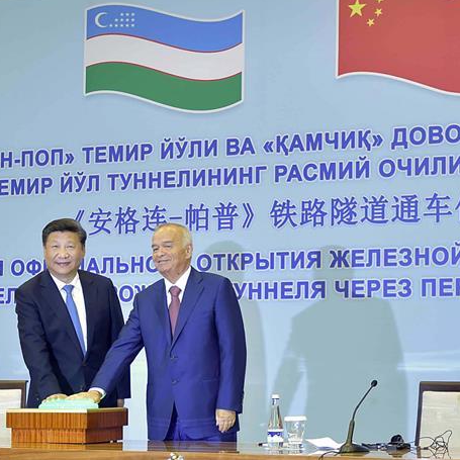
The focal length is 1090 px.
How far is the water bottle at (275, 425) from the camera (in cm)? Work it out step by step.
Edge pixels: (275, 394), (275, 449)
Actual size ≈ 18.1 cm
Size in the image = 449 − 394 = 55 px
Depth = focal length × actual size ÷ size in the image = 1090 × 18.1 ÷ 55 = 358.7 cm
